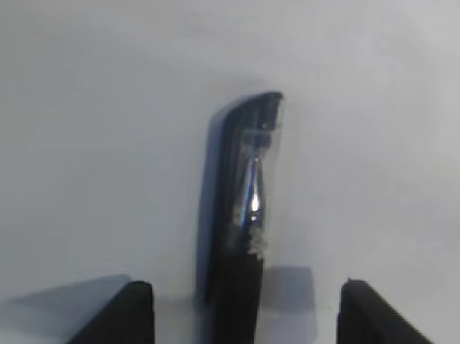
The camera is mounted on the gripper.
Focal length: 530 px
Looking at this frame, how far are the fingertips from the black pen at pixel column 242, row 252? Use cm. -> About 1.6 centimeters straight-line.
